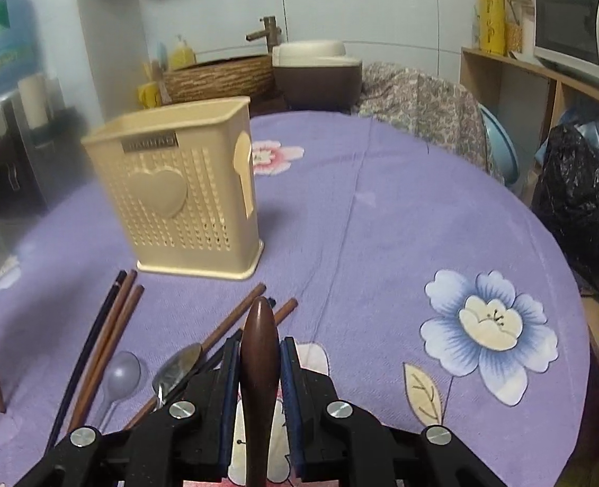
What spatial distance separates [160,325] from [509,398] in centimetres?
29.6

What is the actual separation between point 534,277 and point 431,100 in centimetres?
63.1

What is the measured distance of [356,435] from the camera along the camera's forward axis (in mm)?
64

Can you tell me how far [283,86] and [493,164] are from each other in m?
0.65

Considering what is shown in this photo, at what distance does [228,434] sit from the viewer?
6.6cm

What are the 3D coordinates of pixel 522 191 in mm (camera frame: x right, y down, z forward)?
(801, -197, 954)

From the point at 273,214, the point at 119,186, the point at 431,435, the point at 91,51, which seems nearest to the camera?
the point at 431,435

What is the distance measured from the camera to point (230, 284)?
0.976 ft

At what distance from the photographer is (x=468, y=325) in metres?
0.25

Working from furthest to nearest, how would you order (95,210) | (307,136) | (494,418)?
(307,136), (95,210), (494,418)

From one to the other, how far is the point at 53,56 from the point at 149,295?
1.07 meters

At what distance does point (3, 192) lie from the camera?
777mm

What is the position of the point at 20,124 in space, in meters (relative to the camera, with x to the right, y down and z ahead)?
(-0.814, -0.384, 0.661)

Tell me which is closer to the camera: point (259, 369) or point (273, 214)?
point (259, 369)

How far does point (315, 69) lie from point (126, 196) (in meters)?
0.63

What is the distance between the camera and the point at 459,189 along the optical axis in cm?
42.4

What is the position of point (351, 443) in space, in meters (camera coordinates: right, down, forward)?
(0.013, 0.043, 0.061)

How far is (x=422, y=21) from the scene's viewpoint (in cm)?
97.9

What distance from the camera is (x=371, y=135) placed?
0.57 m

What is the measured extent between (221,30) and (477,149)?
39.85 inches

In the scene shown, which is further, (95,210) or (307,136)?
(307,136)

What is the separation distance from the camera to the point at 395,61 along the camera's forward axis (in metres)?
1.10

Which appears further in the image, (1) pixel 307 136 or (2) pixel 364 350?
(1) pixel 307 136
